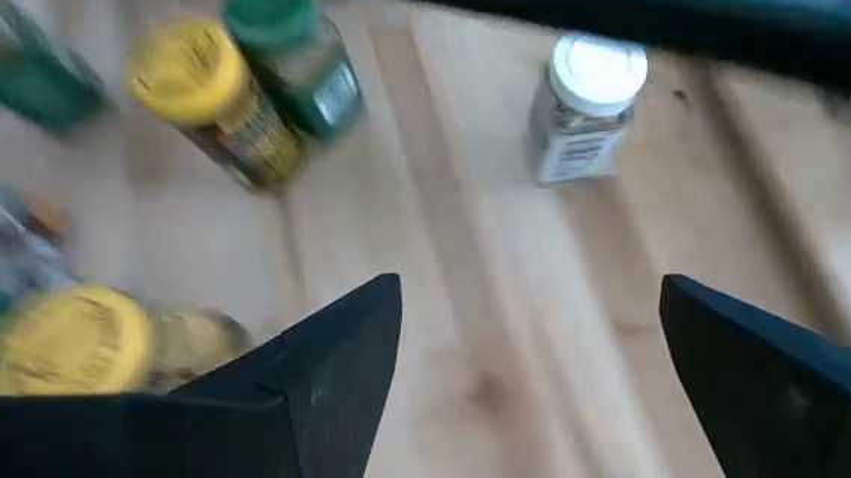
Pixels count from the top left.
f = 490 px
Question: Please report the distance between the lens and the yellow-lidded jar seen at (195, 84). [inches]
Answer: 8.4

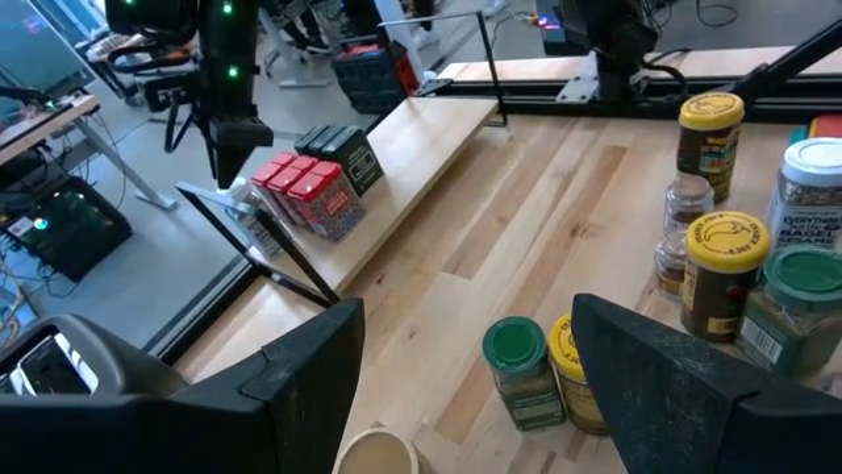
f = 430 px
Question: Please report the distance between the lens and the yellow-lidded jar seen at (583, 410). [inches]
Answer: 12.0

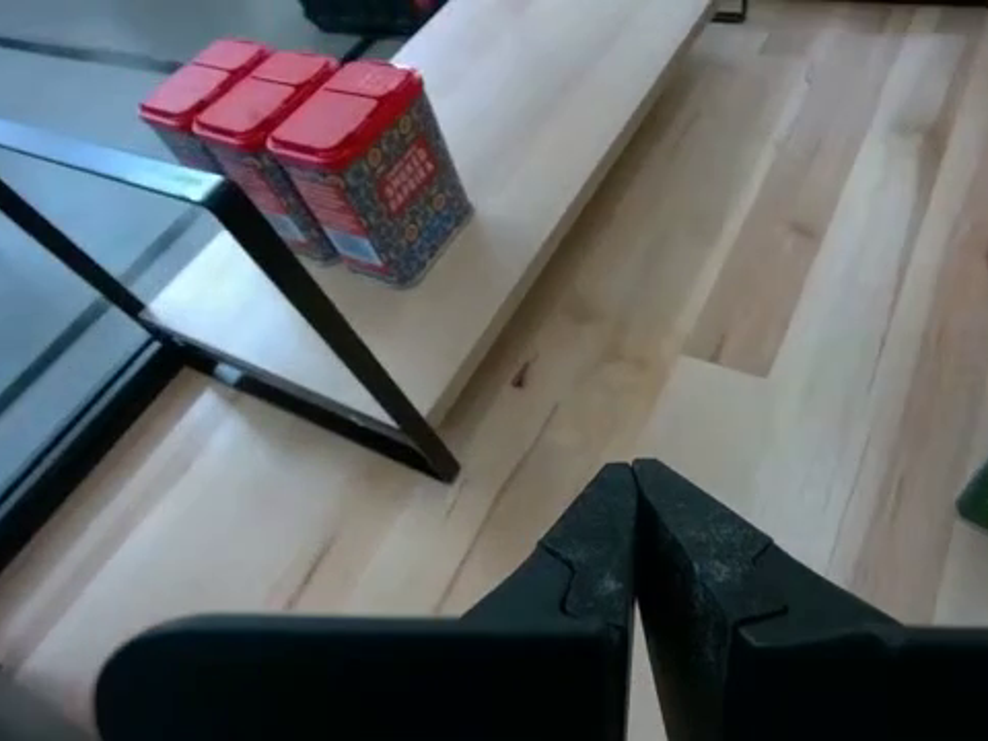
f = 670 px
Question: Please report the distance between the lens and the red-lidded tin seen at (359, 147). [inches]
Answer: 10.8

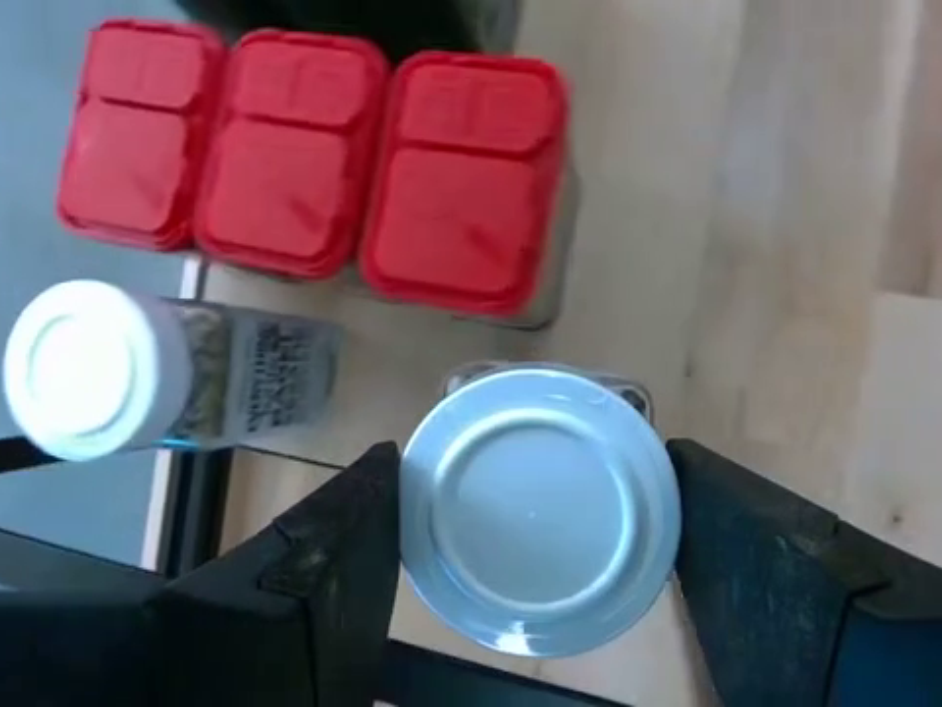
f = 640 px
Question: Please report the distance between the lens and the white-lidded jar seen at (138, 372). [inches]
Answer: 5.8

